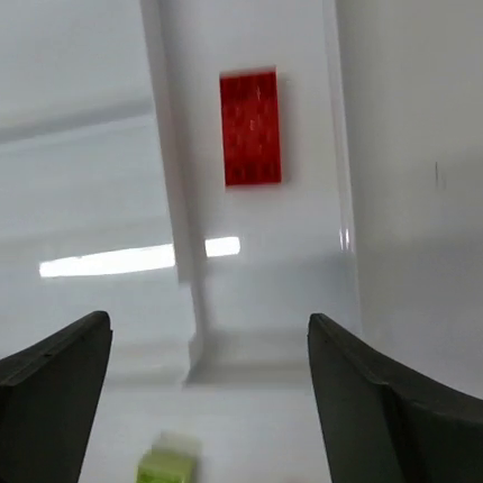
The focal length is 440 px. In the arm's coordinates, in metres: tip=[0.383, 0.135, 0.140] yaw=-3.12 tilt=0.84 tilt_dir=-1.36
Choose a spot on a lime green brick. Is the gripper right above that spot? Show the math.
Lime green brick: pixel (163, 482)
Spot straight below the gripper: (257, 288)
Error right in the picture: about -0.057 m
Error up in the picture: about -0.122 m
Picture right, in the arm's axes = (cos(yaw), sin(yaw)) = (cos(-3.12), sin(-3.12)) = (-1.000, -0.022)
Picture up, in the arm's axes = (-sin(yaw), cos(yaw)) = (0.022, -1.000)
Move = error right * picture right + error up * picture up = -0.057 * (-1.000, -0.022) + (-0.122) * (0.022, -1.000) = (0.054, 0.123) m
Target = tip + move = (0.383, 0.135) + (0.054, 0.123) = (0.437, 0.258) m
Distance to move = sqrt(0.054^2 + 0.123^2) = 0.134 m
Lined up (within 0.02 m)? 0.134 >= 0.02, so no
